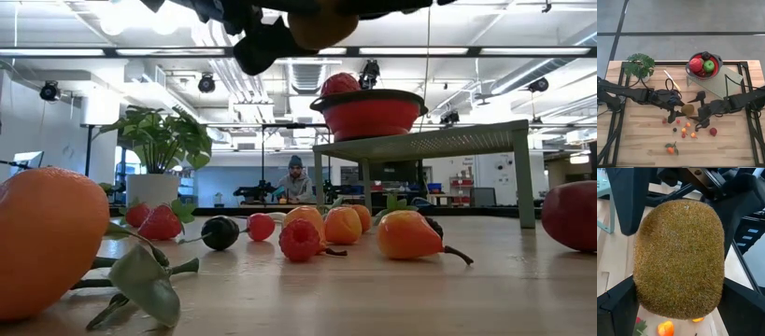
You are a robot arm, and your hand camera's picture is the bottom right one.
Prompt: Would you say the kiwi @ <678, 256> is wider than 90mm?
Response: nope

